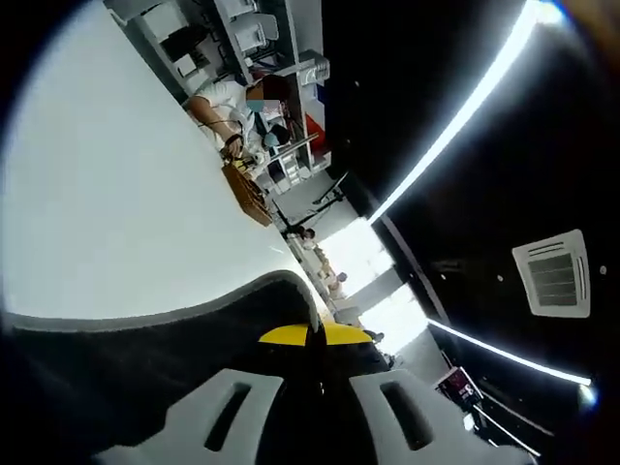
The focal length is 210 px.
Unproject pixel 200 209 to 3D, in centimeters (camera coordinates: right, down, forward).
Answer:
(-23.6, -4.6, 38.0)

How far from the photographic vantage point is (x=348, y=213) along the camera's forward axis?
6183 mm

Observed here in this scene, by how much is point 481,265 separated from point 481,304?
1.096 metres

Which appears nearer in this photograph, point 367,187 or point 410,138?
point 410,138

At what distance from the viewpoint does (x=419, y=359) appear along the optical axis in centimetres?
490.0

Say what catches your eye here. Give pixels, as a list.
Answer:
- white table (116, 213)
- towel (174, 358)

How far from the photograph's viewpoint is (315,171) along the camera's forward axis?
5.244 meters

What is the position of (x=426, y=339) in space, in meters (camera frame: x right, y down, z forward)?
(3.566, 3.381, 5.058)

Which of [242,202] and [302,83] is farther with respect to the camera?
[302,83]

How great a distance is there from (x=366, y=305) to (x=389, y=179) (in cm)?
357.6

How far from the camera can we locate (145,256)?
161mm

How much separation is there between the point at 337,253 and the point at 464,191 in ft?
13.071

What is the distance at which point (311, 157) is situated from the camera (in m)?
4.409

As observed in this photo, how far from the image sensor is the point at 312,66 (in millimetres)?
2049

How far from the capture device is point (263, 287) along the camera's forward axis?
0.406 feet

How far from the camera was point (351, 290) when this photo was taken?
5.612 metres

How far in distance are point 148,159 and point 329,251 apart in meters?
5.695

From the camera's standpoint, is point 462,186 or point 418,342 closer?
point 462,186
